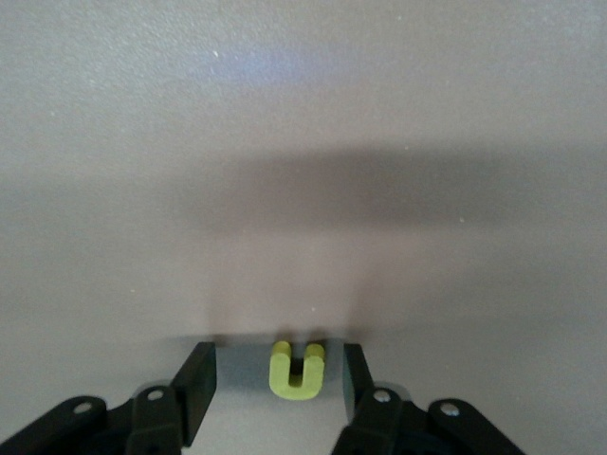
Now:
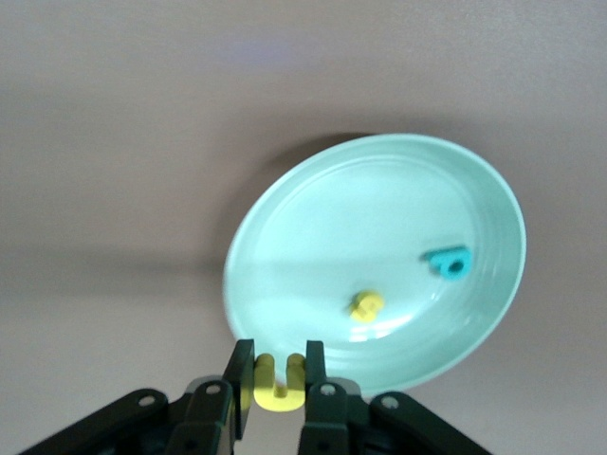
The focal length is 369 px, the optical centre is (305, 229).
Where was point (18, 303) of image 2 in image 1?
[449, 316]
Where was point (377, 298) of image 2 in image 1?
out of view
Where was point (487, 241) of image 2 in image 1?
out of view
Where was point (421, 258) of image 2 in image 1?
out of view
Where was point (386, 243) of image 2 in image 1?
out of view
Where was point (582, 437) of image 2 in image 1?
out of view
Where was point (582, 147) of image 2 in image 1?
out of view
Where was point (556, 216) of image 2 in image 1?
out of view
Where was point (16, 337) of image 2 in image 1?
[430, 375]
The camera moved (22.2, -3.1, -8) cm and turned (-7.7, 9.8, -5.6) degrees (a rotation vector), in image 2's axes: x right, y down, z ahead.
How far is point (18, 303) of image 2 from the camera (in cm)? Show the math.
In image 1: (449, 316)
Lens distortion: small
With the camera's turn undone = (449, 316) rotated by (7.7, -9.8, 5.6) degrees = (372, 272)
Shift in x = 372 - 18 = 354 px
Pixels from centre = 372 - 305 = 67 px
Depth = (focal length × move right - pixels from centre × move ahead) / shift = (369 × 22.2 - 67 × (-8)) / 354 = (8191.8 - (-536)) / 354 = 8727.8 / 354 = 24.7 cm
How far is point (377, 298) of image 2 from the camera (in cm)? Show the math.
In image 1: out of view, so can't triangulate
Depth by eye ≈ 25.9 cm
